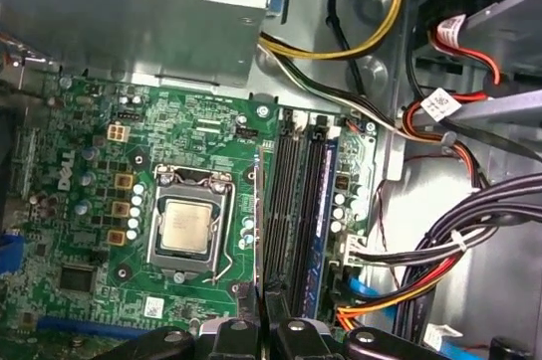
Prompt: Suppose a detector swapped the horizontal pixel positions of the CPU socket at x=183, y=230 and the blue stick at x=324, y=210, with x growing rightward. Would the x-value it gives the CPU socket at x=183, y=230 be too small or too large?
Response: too large

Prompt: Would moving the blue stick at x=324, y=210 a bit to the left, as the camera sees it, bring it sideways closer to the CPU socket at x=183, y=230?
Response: yes

